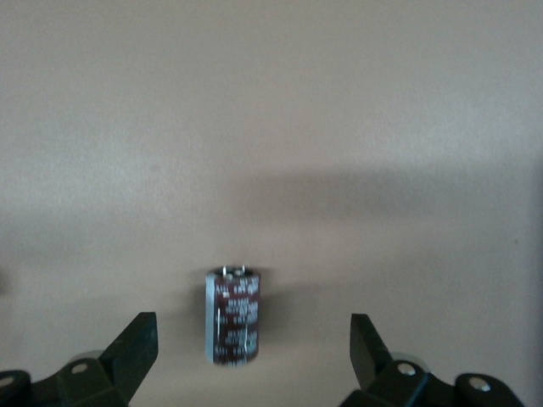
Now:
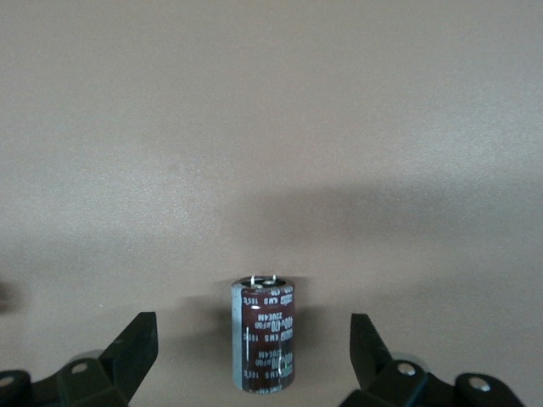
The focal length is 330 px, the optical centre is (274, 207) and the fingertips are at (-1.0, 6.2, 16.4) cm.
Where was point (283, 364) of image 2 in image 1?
[249, 341]
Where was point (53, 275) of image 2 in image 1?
[40, 261]
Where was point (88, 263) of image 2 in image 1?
[74, 250]
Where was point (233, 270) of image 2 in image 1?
[208, 260]
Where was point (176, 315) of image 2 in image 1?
[155, 300]
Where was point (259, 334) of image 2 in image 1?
[229, 317]
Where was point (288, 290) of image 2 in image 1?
[255, 279]
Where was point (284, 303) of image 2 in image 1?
[251, 291]
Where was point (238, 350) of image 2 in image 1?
[210, 330]
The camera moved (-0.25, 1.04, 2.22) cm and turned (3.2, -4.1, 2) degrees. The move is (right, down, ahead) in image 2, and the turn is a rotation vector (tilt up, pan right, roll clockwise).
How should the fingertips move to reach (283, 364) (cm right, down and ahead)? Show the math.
Match in image 1: (249, 341)
Lens distortion: small
Corrected for the turn = (249, 341) rotated by (-3.2, 4.1, -2) degrees = (277, 363)
Disparity in x = 277 − 283 = -6 px, too small to triangulate
Estimated depth ≈ 14.6 cm
Right of the camera = (x − centre x) × depth / focal length = (283 − 274) × 14.6 / 330 = 0.4 cm
Down from the camera = (y − centre y) × depth / focal length = (364 − 207) × 14.6 / 330 = 6.9 cm
Offset = (right, down, depth) − fingertips = (0.4, 6.9, 14.6) − (-1.0, 6.2, 16.4) = (1.4, 0.7, -1.8) cm
Between the fingers? yes
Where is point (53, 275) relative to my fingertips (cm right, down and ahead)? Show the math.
Match in image 1: (40, 261)
Lens distortion: small
Corrected for the turn = (40, 261) rotated by (-3.2, 4.1, -2) degrees = (74, 285)
Disparity in x = 74 − 53 = 21 px
Pixels from centre = 74 − 274 = -200 px
Depth = (focal length × move right − pixels from centre × move ahead) / disparity = (330 × (-0.25) − (-200) × 2.22) / 21 = (-82.5 − (-444)) / 21 = 361.5 / 21 = 17.2 cm
Right of the camera ≈ -11.7 cm
Down from the camera ≈ 3.6 cm
Offset = (right, down, depth) − fingertips = (-11.7, 3.6, 17.2) − (-1.0, 6.2, 16.4) = (-10.7, -2.6, 0.8) cm
Between the fingers? no
